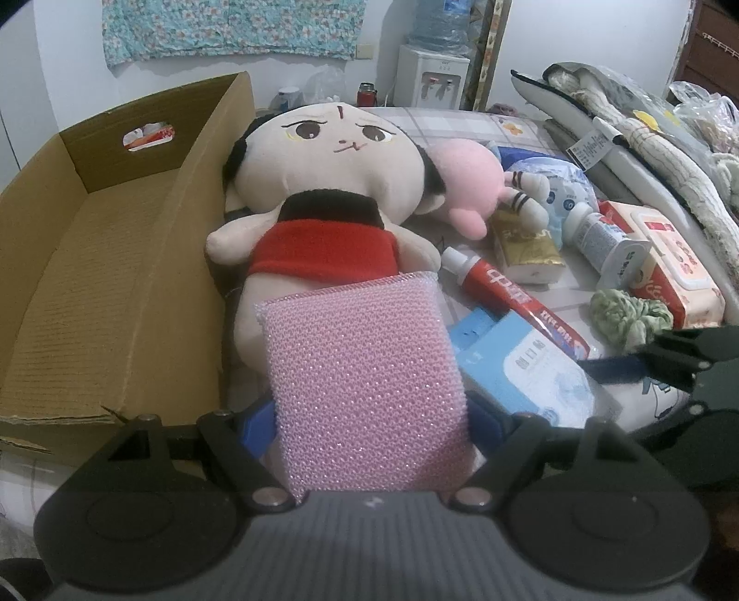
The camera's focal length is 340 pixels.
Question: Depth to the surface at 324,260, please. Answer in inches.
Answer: 7.8 in.

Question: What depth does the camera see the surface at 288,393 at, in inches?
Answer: 5.4 in.

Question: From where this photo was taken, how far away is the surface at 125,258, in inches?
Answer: 11.4 in.

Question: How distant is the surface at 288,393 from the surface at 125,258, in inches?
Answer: 11.4 in.

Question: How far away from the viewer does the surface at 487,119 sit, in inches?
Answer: 20.1 in.

